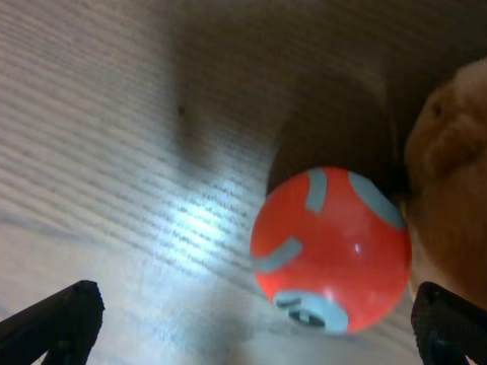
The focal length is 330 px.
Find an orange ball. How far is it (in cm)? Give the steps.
Pixel: (329, 233)
Opposite edges: (273, 192), (387, 311)
Span in pixels = √((387 - 273)² + (311 - 192)²) = 165 px
Physical span ≈ 5.5 cm
Depth = focal length · physical span / span in pixels = 330 · 5.5 / 165 = 11.0 cm
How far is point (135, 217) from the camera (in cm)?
15.9
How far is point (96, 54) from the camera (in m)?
0.14
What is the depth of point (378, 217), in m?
0.10
